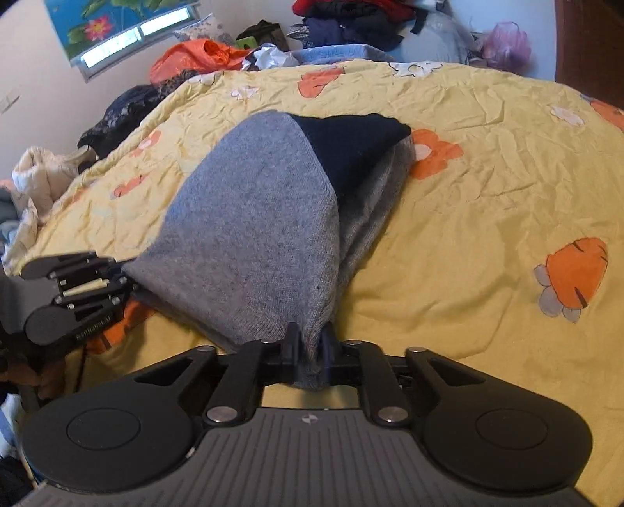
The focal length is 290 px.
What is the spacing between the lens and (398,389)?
0.065 m

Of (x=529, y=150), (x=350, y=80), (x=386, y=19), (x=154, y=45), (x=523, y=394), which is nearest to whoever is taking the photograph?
(x=523, y=394)

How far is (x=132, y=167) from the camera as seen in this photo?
0.471 metres

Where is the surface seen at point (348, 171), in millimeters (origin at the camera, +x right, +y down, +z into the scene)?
(29, -64, 200)

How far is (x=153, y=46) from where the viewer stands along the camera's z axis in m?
1.537

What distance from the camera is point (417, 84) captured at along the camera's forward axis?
1.215 ft

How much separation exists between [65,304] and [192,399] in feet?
0.607

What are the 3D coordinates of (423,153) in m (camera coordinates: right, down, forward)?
(0.115, -0.107, 0.260)

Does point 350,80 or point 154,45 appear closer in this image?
point 350,80

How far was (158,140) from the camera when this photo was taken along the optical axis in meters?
0.522

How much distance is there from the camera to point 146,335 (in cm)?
20.3

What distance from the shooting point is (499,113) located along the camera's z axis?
0.919 feet

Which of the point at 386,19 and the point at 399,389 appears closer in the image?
the point at 399,389

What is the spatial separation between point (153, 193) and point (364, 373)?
0.390m

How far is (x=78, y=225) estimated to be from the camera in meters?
0.394

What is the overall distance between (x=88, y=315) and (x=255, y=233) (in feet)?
0.453

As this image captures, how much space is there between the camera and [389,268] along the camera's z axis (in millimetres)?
186

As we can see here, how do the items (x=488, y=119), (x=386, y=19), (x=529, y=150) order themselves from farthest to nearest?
(x=386, y=19)
(x=488, y=119)
(x=529, y=150)

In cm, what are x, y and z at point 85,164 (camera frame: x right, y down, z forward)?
(-64.8, -27.9, 62.4)

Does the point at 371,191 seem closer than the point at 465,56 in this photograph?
Yes

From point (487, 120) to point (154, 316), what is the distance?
41.7 centimetres

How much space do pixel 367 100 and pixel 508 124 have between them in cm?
20.5

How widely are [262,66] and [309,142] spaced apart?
693 mm
